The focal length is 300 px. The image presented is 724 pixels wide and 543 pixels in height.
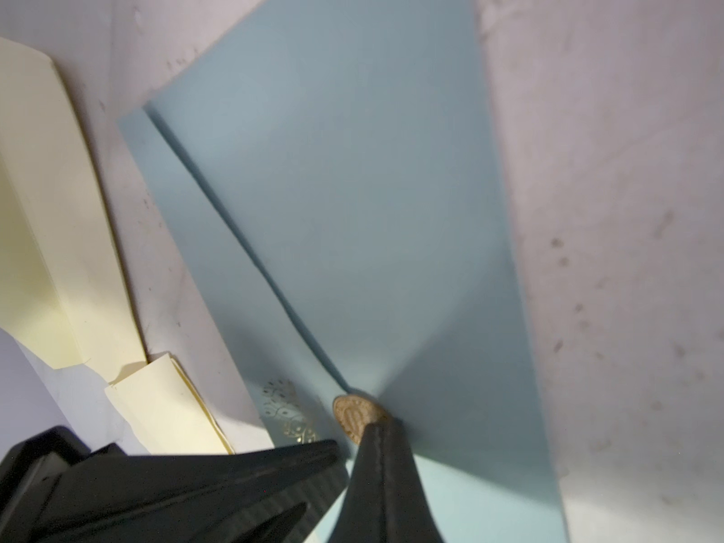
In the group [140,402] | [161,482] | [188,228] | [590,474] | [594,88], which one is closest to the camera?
[594,88]

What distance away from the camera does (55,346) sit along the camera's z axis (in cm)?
25.6

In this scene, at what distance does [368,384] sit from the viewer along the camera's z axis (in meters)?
0.098

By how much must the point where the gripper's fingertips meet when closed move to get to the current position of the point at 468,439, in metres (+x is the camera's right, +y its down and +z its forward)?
(0.023, -0.005, -0.011)

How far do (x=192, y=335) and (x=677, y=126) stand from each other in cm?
17.5

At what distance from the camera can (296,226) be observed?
8.9 cm

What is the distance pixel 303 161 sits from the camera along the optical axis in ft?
0.259

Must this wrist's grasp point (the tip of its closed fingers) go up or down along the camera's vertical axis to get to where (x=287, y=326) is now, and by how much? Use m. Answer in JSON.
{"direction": "up", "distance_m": 0.031}

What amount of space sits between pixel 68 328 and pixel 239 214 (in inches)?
9.96

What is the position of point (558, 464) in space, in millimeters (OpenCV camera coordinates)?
(49, 45, 74)

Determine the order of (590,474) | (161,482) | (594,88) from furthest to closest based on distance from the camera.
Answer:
1. (161,482)
2. (590,474)
3. (594,88)

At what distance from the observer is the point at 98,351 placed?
9.35 inches

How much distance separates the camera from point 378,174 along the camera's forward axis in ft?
0.228

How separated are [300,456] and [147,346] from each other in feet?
0.446

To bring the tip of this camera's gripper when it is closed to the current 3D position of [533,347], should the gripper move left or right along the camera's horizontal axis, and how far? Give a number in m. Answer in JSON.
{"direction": "right", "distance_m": 0.032}

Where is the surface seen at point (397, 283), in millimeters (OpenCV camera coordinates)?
(9, 3, 78)

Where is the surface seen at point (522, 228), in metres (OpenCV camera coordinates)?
(0.032, -0.008, 0.058)

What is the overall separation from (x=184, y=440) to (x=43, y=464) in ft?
0.348

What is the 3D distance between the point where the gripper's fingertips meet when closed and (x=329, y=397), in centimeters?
2.5

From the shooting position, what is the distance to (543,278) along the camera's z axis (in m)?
0.060

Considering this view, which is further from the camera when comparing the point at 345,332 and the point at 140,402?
the point at 140,402

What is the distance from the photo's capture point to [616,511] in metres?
0.070

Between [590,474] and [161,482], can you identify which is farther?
[161,482]

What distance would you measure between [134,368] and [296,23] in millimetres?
223

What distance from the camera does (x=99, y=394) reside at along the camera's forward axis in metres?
0.303

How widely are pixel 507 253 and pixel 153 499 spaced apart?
11.3cm
